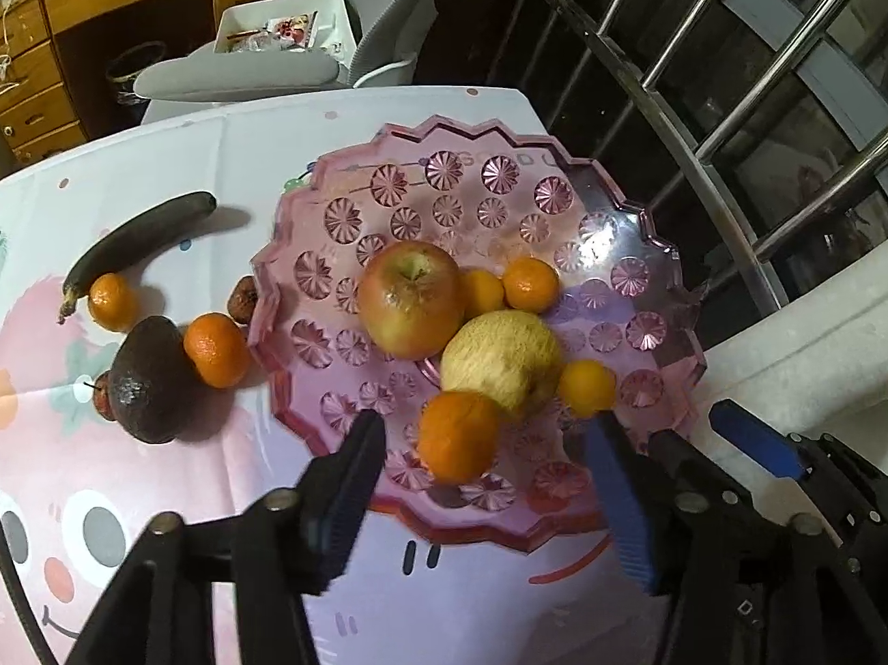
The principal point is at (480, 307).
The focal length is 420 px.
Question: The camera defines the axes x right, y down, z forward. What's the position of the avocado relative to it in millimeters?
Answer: (-177, 40, 176)

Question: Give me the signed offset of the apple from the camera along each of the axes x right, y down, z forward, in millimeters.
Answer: (-38, -13, 223)

